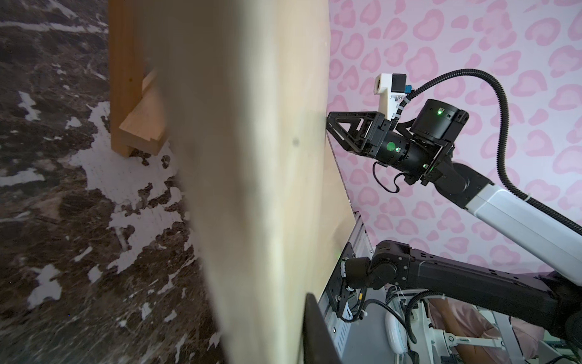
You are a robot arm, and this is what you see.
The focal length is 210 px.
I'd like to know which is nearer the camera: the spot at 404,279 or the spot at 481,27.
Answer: the spot at 404,279
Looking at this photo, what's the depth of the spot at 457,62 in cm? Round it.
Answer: 60 cm
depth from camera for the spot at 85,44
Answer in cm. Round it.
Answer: 18 cm
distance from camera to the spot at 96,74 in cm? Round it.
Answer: 18 cm
